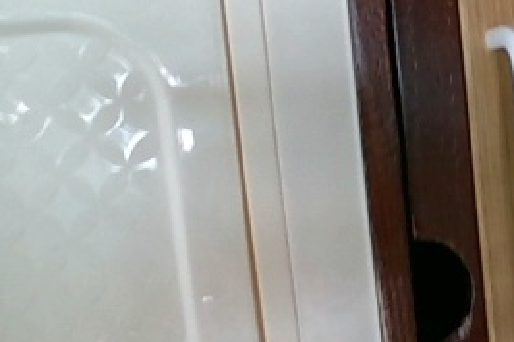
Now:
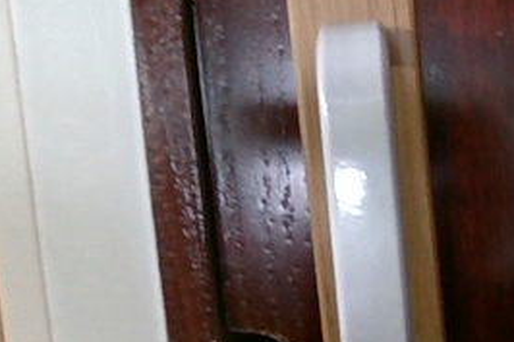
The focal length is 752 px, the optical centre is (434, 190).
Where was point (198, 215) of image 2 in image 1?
[396, 158]
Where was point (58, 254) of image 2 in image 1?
[293, 186]
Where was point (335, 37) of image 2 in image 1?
out of view
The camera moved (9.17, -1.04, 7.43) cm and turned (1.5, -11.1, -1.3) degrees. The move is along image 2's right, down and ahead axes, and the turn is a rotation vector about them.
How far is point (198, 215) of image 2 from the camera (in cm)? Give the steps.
In image 1: (396, 158)
Lens distortion: small
Corrected for the turn = (396, 158) rotated by (-1.5, 11.1, 1.3) degrees = (543, 178)
Disparity in x = 543 - 198 = 345 px
Pixels from centre = 543 - 434 = 109 px
Depth = (focal length × move right - pixels from centre × move ahead) / disparity = (752 × 9.17 - 109 × 7.43) / 345 = (6895.84 - 809.87) / 345 = 6085.97 / 345 = 17.6 cm
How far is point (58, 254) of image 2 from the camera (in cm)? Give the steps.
In image 1: (293, 186)
Lens distortion: small
Corrected for the turn = (293, 186) rotated by (-1.5, 11.1, 1.3) degrees = (440, 204)
Disparity in x = 440 - 58 = 382 px
Pixels from centre = 440 - 434 = 6 px
Depth = (focal length × move right - pixels from centre × move ahead) / disparity = (752 × 9.17 - 6 × 7.43) / 382 = (6895.84 - 44.58) / 382 = 6851.26 / 382 = 17.9 cm
